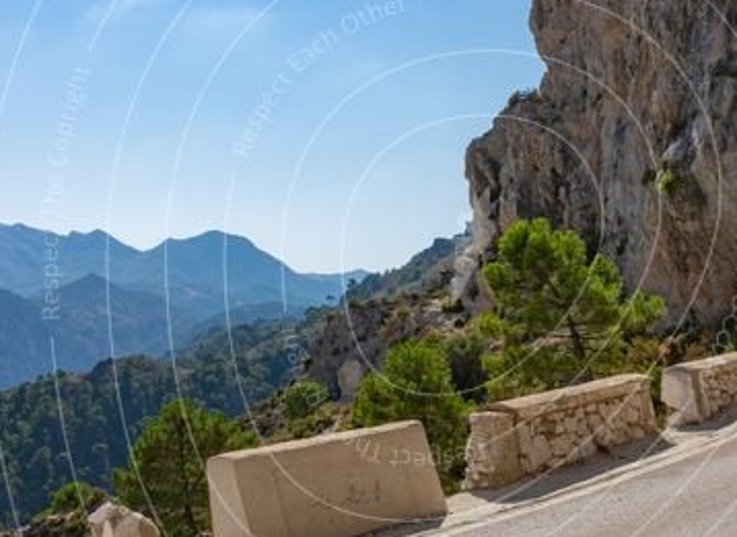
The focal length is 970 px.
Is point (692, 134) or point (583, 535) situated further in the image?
point (692, 134)

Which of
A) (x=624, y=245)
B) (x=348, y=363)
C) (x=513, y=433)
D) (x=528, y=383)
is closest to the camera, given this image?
(x=513, y=433)

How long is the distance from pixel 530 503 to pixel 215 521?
301 cm

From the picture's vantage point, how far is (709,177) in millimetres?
38602

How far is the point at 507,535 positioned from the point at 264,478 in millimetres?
2103

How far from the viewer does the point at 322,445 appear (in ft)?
28.0

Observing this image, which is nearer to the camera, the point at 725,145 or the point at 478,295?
the point at 725,145

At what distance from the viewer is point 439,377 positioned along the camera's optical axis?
32.1 m

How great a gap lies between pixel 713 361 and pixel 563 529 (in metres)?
6.06

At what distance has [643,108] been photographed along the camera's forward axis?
46.7 metres

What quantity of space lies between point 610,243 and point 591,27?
39.8 ft

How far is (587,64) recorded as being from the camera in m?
54.6

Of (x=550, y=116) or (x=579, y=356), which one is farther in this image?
(x=550, y=116)

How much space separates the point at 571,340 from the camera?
29.5 metres

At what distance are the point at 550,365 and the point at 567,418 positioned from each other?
1745 cm

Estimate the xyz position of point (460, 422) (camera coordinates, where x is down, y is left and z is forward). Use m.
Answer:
(5.03, -3.02, 31.14)

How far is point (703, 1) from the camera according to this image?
40678 mm

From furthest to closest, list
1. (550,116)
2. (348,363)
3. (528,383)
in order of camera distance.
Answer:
(348,363) > (550,116) > (528,383)

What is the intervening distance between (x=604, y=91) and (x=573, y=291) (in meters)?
25.7

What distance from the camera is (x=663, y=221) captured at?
41723 millimetres

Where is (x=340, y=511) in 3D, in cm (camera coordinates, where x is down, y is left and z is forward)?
(214, 23, 850)

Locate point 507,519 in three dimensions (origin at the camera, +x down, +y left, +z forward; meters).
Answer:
(2.30, -1.28, 8.68)

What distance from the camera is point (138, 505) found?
3992 cm
